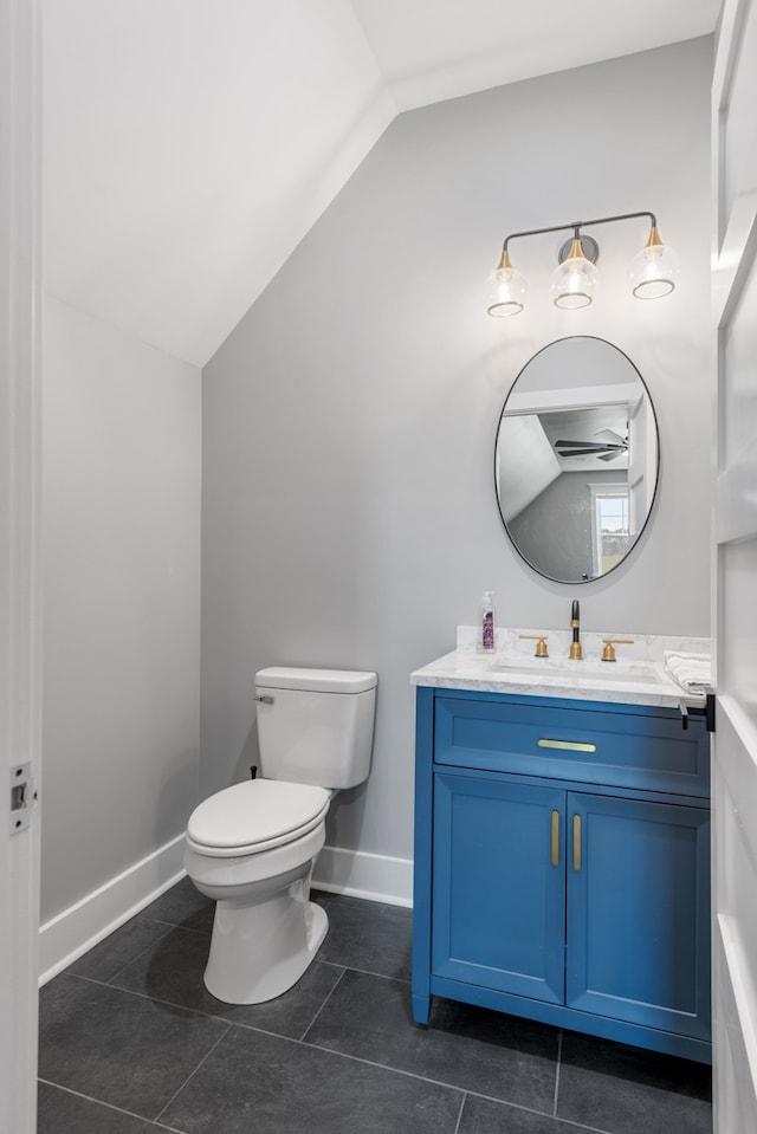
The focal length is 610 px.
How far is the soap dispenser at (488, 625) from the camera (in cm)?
203.5
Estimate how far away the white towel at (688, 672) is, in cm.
155.6
